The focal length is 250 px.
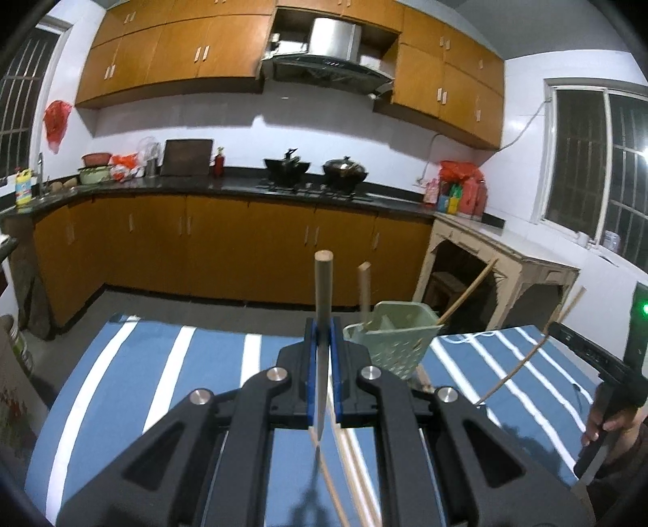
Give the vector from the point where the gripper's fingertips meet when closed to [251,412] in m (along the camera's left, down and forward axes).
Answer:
(0.020, 0.007, -0.071)

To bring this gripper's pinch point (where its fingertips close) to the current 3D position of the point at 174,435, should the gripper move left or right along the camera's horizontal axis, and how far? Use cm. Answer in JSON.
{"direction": "left", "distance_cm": 4.1}

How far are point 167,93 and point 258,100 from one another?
0.765 m

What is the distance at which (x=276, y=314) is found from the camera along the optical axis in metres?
1.598

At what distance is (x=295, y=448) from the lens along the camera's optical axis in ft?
0.844

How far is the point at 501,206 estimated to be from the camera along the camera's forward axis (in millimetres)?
1702

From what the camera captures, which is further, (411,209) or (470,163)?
(470,163)

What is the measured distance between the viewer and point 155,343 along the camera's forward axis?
0.364 m

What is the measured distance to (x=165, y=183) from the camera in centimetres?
129.7

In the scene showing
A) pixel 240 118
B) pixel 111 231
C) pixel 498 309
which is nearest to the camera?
pixel 498 309

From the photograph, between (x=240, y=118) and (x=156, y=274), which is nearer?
(x=156, y=274)

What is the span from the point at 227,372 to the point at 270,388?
0.347 meters

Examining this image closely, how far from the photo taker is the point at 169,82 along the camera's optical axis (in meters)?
1.103

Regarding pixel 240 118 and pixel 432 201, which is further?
pixel 432 201

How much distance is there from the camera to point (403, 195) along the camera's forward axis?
203.7cm

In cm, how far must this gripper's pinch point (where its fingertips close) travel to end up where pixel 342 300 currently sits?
159.1

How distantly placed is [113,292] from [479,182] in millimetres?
3111

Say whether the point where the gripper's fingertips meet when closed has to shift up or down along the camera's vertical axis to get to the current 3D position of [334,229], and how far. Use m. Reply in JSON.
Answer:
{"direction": "up", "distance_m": 0.242}

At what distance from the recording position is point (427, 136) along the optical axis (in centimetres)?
187.2

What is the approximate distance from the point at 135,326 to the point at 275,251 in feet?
3.641

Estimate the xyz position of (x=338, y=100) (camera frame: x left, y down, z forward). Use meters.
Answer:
(-0.120, -1.293, 1.659)

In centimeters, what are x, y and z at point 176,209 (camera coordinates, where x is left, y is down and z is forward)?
(86.1, -32.0, 125.2)

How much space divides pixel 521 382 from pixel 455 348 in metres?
0.201

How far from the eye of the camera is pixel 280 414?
2.50 inches

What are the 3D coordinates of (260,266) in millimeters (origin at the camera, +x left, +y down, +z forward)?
(390, 15, 1498)

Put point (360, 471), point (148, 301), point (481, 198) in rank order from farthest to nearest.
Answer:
point (481, 198), point (148, 301), point (360, 471)

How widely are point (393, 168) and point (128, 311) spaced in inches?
90.29
